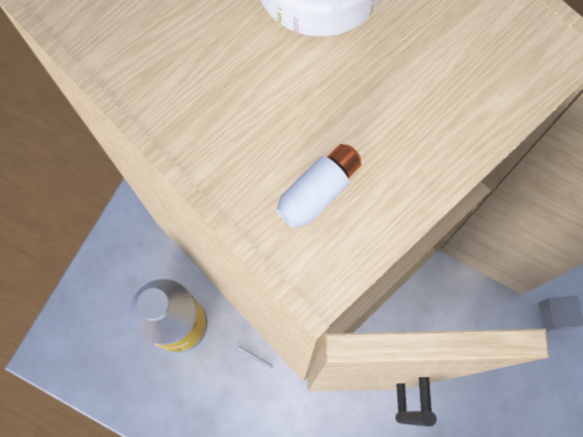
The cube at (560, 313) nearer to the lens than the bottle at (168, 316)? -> No.
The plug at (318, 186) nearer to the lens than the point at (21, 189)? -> Yes.
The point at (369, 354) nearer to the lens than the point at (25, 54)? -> Yes.
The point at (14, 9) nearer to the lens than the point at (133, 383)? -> Yes.
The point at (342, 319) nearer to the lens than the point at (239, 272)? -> No.
